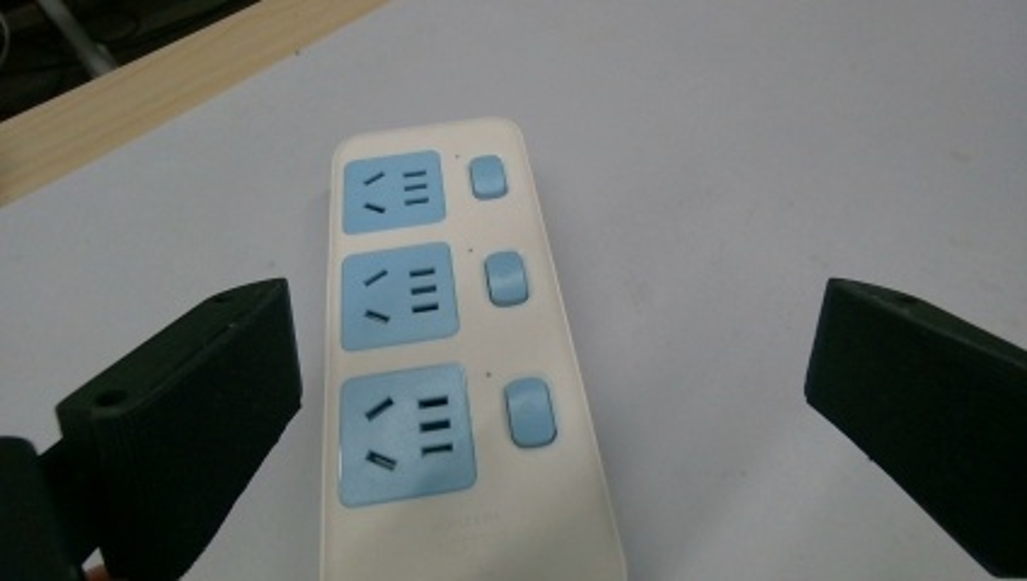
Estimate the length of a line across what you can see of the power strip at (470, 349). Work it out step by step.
True span ≈ 7.0 cm
Edge pixels: (325, 349), (572, 349)
Apparent span = 572 - 325 = 247 px
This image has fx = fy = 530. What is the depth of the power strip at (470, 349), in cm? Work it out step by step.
Depth = focal length * true span / apparent span = 530 * 7.0 / 247 = 15.0 cm
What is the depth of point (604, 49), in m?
0.26
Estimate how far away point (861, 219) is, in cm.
20.2
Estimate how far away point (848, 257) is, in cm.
19.3
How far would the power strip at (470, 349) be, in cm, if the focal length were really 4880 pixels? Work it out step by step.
Depth = focal length * true span / apparent span = 4880 * 7.0 / 247 = 138.3 cm
